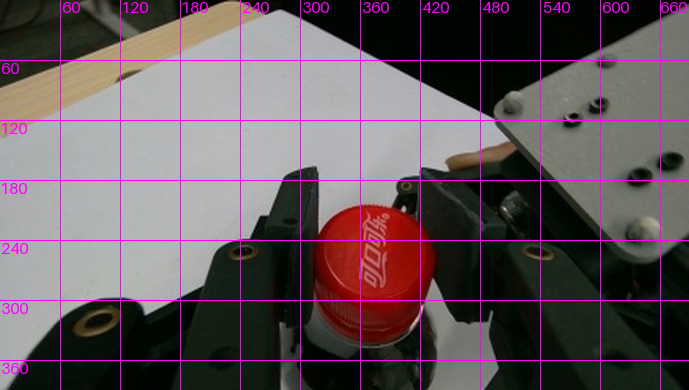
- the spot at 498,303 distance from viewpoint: 0.079 metres
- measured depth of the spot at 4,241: 0.262 metres
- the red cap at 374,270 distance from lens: 0.087 metres
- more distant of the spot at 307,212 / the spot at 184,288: the spot at 184,288
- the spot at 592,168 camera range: 0.090 metres
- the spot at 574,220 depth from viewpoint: 0.104 metres
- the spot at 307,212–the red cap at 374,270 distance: 0.022 metres
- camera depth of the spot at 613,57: 0.098 metres
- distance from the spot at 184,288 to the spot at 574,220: 0.259 metres
